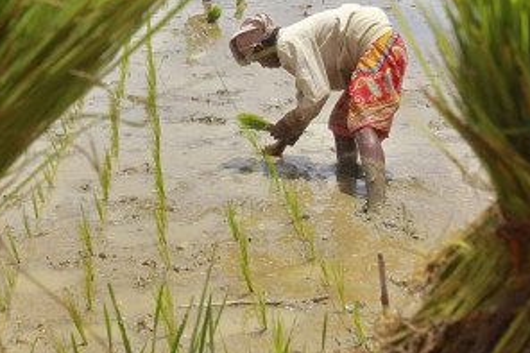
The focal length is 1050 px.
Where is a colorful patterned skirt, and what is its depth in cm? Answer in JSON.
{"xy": [373, 90], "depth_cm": 495.9}
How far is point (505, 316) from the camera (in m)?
1.507
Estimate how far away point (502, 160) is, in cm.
149.5
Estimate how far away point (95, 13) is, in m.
1.451
